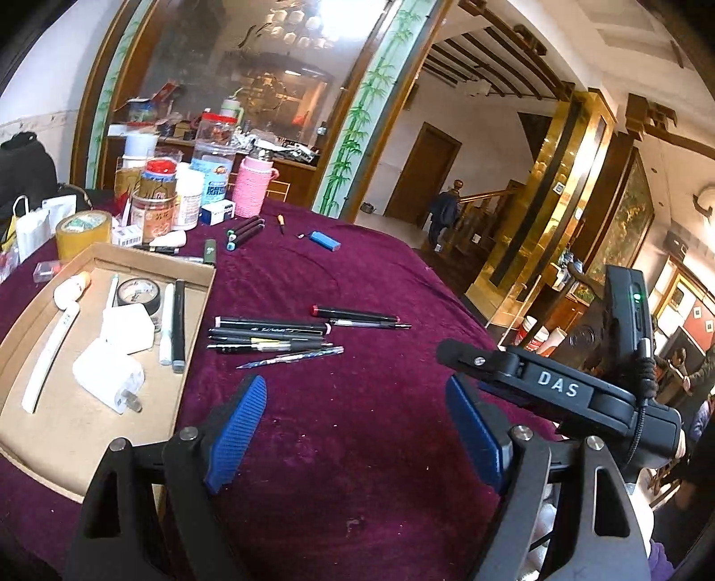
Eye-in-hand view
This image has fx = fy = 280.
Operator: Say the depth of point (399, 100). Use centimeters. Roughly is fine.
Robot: Roughly 114 cm from the viewpoint.
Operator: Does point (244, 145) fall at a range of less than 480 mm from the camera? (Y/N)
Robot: N
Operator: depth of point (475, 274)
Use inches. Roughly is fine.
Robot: 118 in from the camera.
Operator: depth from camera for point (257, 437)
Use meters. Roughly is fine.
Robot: Point (257, 437) sits about 0.20 m away.
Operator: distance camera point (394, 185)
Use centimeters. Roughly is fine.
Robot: It's about 475 cm away.
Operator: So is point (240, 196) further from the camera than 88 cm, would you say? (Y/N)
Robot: N
